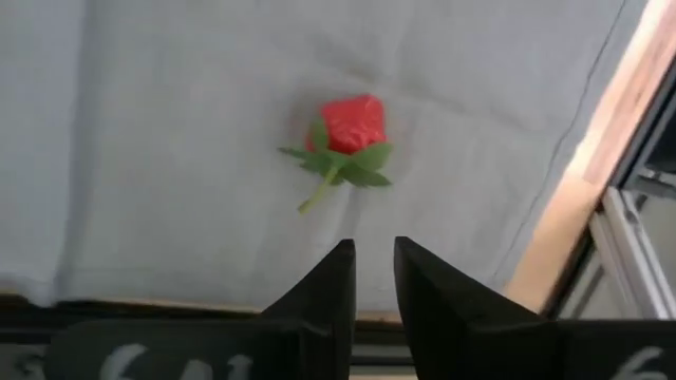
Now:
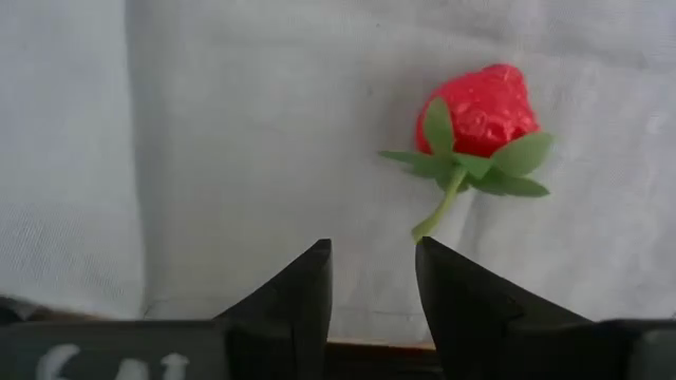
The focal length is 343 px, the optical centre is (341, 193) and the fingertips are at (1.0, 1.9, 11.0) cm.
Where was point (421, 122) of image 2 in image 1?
[310, 130]
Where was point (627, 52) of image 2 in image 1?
[453, 98]
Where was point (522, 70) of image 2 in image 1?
[383, 102]
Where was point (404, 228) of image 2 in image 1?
[295, 209]
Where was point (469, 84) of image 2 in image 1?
[341, 106]
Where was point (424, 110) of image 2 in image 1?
[312, 122]
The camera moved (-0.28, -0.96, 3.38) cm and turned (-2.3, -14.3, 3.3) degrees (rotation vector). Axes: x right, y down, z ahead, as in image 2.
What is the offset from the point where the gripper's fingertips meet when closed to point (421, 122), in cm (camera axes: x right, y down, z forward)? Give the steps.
Match in image 1: (310, 130)
Lens distortion: small
Without the rotation = (310, 130) rotated by (2.3, 14.3, -3.3) degrees = (392, 114)
Disparity in x = 392 - 421 = -29 px
Pixels from centre = 392 - 341 = 51 px
Depth = (focal length · move right - pixels from centre · move ahead) / disparity = (343 · (-0.28) - 51 · 3.38) / (-29) = (-96.04 - 172.38) / (-29) = -268.42 / (-29) = 9.3 cm
Right of the camera = (x - centre x) · depth / focal length = (421 - 341) · 9.3 / 343 = 2.2 cm
Down from the camera = (y - centre y) · depth / focal length = (122 - 193) · 9.3 / 343 = -1.9 cm
From the fingertips = (right, down, depth) - fingertips = (2.2, -1.9, 9.3) - (1.0, 1.9, 11.0) = (1.2, -3.8, -1.7) cm
Would the fingertips close on that exact spot? no
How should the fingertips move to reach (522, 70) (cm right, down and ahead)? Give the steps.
Match in image 1: (383, 102)
Lens distortion: small
Without the rotation = (383, 102) rotated by (2.3, 14.3, -3.3) degrees = (469, 76)
Disparity in x = 469 - 522 = -53 px
Pixels from centre = 469 - 341 = 128 px
Depth = (focal length · move right - pixels from centre · move ahead) / disparity = (343 · (-0.28) - 128 · 3.38) / (-53) = (-96.04 - 432.64) / (-53) = -528.68 / (-53) = 10.0 cm
Right of the camera = (x - centre x) · depth / focal length = (522 - 341) · 10.0 / 343 = 5.3 cm
Down from the camera = (y - centre y) · depth / focal length = (70 - 193) · 10.0 / 343 = -3.6 cm
From the fingertips = (right, down, depth) - fingertips = (5.3, -3.6, 10.0) - (1.0, 1.9, 11.0) = (4.3, -5.5, -1.0) cm
Would the fingertips close on that exact spot? no
